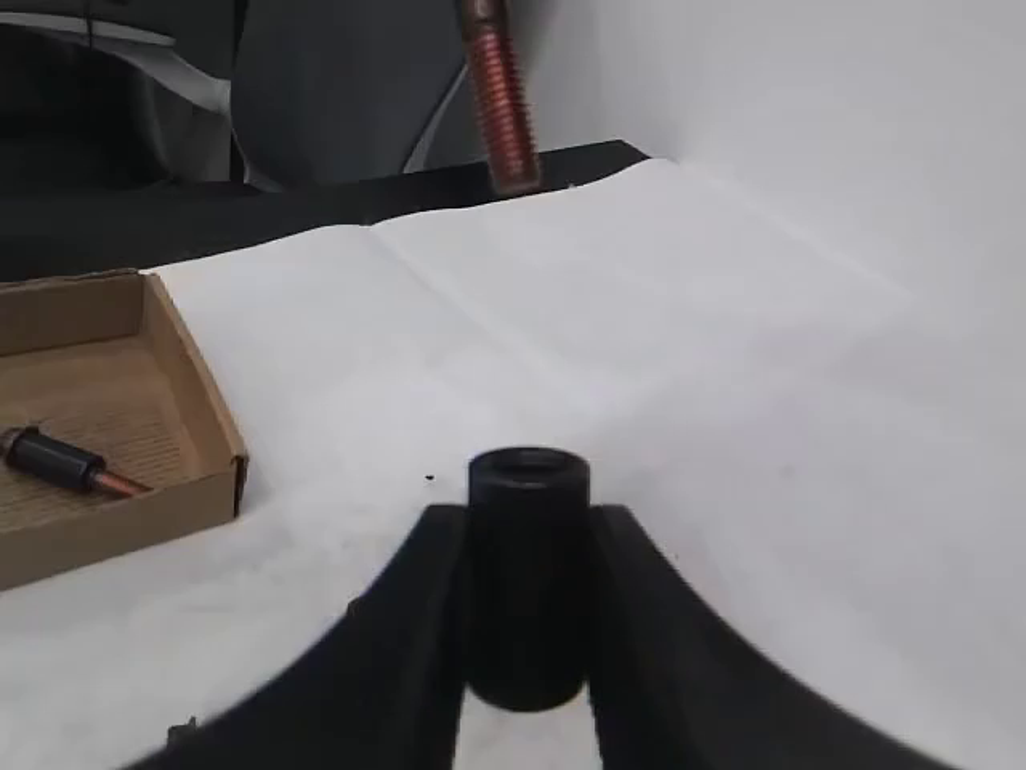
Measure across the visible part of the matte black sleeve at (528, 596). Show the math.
Actual span ≈ 3.6 cm
Edge pixels: (525, 711), (532, 448)
Span in pixels = √((532 − 525)² + (711 − 448)²) = 263 px
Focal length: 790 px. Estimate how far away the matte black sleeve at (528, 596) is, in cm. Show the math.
Depth = focal length × actual span ÷ span in pixels = 790 × 3.6 ÷ 263 = 10.8 cm
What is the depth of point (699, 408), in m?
0.51
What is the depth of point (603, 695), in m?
0.10
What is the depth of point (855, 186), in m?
0.71
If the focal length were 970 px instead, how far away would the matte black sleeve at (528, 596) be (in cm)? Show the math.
Depth = focal length × actual span ÷ span in pixels = 970 × 3.6 ÷ 263 = 13.3 cm
